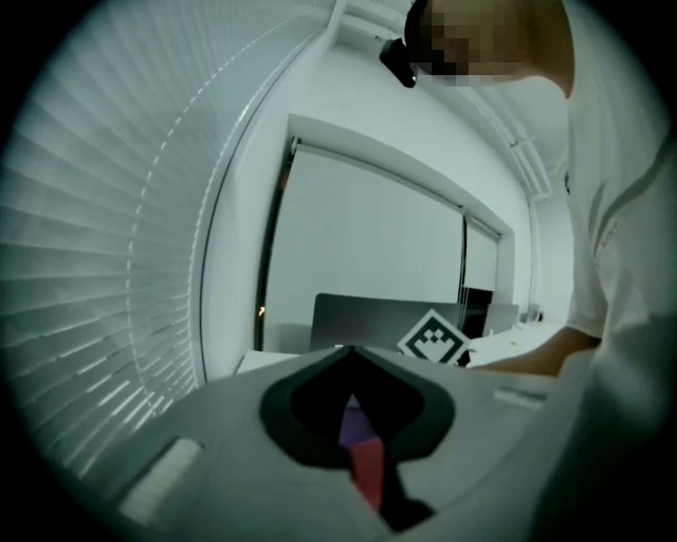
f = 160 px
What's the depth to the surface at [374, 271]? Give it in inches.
34.0 in
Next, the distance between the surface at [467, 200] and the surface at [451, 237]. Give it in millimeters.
343 mm
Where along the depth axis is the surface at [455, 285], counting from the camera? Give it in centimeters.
107.8 cm
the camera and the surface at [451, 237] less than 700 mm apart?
no
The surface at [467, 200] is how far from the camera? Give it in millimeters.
1022 mm
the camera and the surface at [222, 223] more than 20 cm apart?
yes
